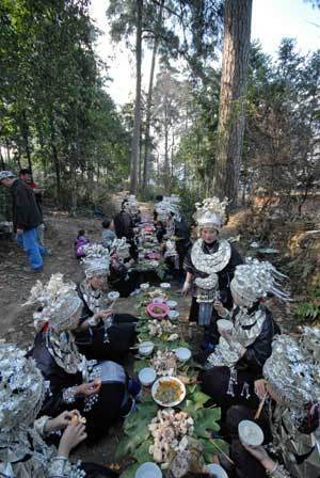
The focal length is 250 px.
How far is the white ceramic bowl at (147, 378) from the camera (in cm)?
214.3
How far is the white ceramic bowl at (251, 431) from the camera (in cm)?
165.2
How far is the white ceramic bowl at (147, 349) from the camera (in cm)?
245.3
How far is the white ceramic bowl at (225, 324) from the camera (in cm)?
255.7
